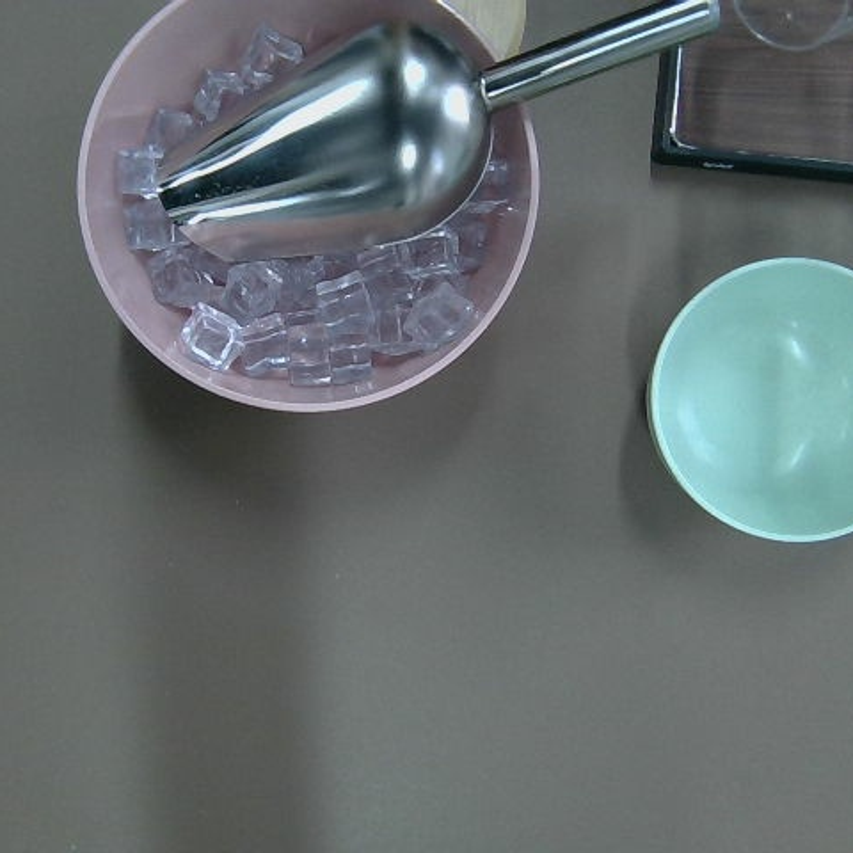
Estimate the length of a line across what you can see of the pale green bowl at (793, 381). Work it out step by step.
Physical size ≈ 13.5 cm
Edges: (789, 258), (789, 541)
Apparent size = 541 - 258 = 283 px
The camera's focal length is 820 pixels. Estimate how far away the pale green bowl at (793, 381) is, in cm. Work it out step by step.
Depth = focal length * physical size / apparent size = 820 * 13.5 / 283 = 39.1 cm
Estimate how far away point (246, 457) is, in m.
0.444
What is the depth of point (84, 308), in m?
0.449
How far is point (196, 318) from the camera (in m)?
0.383
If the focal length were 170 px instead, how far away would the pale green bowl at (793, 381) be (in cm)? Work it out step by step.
Depth = focal length * physical size / apparent size = 170 * 13.5 / 283 = 8.1 cm
